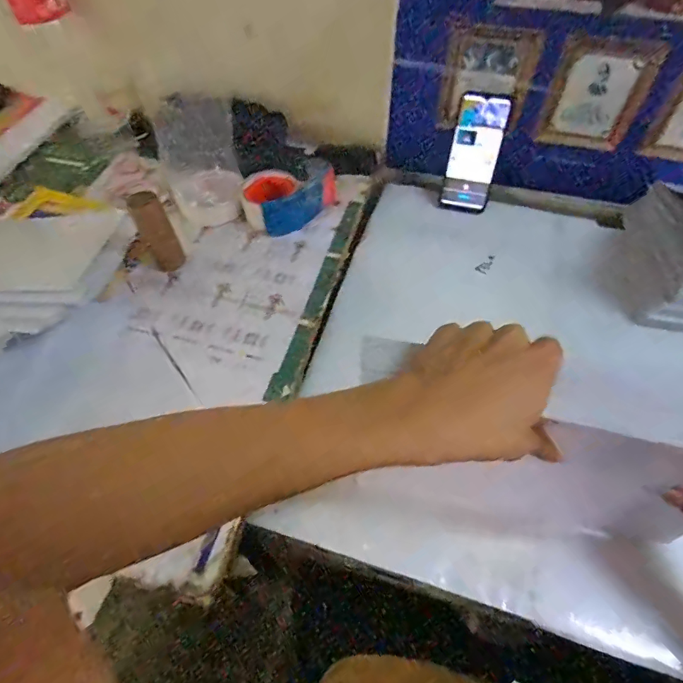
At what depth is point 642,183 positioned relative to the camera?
2.311 ft

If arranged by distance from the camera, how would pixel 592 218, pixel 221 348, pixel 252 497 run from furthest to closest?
pixel 592 218 > pixel 221 348 > pixel 252 497

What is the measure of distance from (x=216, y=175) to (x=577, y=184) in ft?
1.85

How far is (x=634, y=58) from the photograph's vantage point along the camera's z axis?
584 millimetres

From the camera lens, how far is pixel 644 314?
0.62 meters

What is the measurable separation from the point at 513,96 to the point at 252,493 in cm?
68.2

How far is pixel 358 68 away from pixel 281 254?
0.31 metres

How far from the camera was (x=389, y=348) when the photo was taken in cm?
31.8

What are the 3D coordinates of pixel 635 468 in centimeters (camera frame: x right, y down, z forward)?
(43.4, 18.8, 67.6)

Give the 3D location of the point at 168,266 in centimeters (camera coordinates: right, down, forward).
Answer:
(-23.8, -10.3, 62.5)

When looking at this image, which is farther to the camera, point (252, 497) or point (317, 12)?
point (317, 12)

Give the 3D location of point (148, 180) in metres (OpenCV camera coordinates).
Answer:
(-0.321, -0.267, 0.754)

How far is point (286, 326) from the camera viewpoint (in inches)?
22.52

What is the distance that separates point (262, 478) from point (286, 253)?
459 mm

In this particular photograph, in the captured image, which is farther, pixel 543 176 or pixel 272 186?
pixel 543 176

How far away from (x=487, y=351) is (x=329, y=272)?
37.4 cm

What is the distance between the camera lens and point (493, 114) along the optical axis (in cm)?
68.1

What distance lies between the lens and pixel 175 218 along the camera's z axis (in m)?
0.69

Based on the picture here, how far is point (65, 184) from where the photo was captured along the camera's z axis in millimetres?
751

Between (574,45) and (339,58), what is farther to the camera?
(339,58)

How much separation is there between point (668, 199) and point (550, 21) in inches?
11.49

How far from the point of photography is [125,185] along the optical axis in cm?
74.8

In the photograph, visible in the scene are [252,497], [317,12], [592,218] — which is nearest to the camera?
[252,497]
